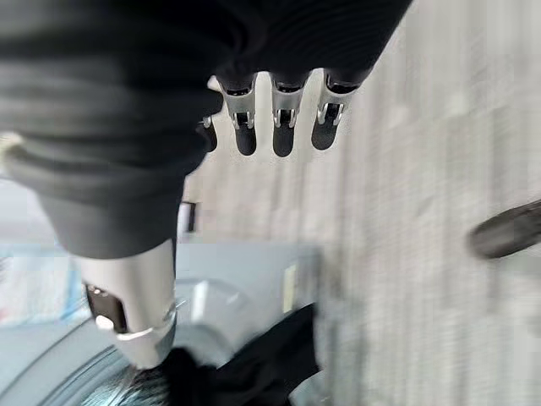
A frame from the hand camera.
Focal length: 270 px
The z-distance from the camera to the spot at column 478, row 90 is 49.2 centimetres.
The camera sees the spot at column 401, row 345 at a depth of 53.5 centimetres.
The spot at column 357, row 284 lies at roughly 59.1 centimetres from the camera.
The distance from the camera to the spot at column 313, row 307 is 62.6 centimetres.
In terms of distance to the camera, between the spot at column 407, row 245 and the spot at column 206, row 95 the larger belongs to the spot at column 407, row 245.
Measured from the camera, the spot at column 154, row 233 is 6.8 centimetres away.
